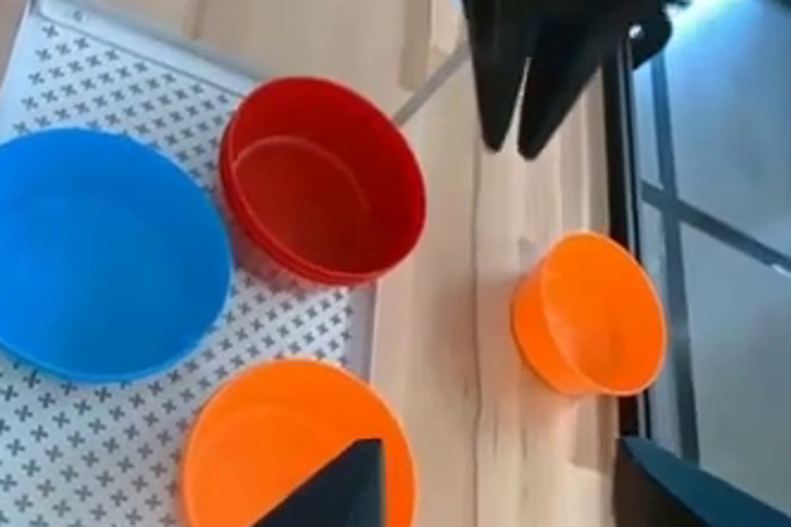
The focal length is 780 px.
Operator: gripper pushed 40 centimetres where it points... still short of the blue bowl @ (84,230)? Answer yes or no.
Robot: no
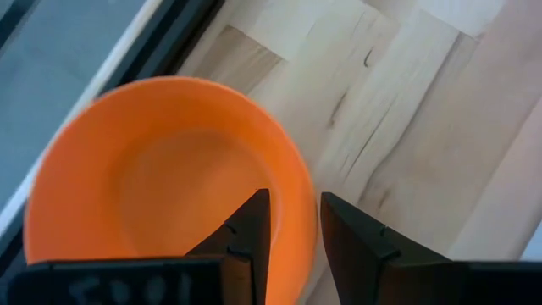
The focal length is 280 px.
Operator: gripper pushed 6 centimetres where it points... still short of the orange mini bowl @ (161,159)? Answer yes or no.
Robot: no
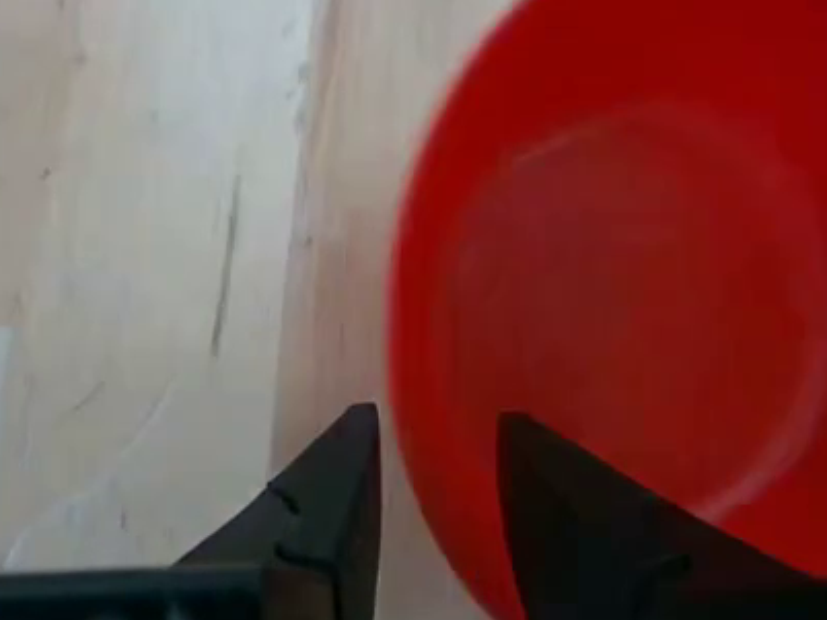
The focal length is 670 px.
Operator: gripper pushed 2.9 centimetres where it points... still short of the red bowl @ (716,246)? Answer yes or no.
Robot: yes
